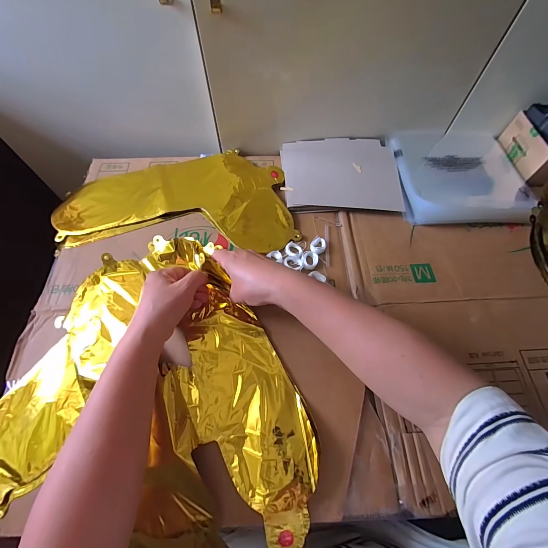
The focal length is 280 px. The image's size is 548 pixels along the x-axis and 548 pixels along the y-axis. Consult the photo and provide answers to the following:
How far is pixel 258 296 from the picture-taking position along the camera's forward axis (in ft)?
1.069

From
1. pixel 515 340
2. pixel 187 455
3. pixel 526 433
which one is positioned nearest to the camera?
pixel 526 433

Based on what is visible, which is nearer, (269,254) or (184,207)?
(269,254)

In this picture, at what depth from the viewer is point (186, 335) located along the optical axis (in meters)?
0.399

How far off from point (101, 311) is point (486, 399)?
460 millimetres

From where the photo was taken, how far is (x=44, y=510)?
0.719 feet

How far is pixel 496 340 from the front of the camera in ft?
1.323

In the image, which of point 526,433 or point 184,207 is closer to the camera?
point 526,433

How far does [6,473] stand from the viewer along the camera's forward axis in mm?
326

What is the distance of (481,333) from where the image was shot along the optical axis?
407 millimetres

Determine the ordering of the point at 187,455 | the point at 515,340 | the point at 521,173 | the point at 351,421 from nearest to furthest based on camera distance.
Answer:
the point at 187,455 < the point at 351,421 < the point at 515,340 < the point at 521,173

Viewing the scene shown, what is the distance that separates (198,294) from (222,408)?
0.159 metres

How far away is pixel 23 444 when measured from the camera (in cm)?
33.8

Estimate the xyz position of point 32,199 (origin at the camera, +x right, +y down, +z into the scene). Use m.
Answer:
(-0.569, -0.175, 0.660)

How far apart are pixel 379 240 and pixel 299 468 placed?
35.2 cm

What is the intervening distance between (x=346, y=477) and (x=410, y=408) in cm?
13.4

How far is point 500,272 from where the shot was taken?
0.451m

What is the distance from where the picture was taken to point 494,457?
198 millimetres

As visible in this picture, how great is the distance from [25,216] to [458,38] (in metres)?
0.933

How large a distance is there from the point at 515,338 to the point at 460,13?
0.501 m

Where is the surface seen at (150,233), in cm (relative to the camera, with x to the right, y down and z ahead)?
(-21.2, -7.0, 48.0)

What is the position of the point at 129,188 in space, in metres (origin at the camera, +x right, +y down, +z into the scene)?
(-0.269, -0.159, 0.521)

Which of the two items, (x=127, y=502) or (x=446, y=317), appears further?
(x=446, y=317)
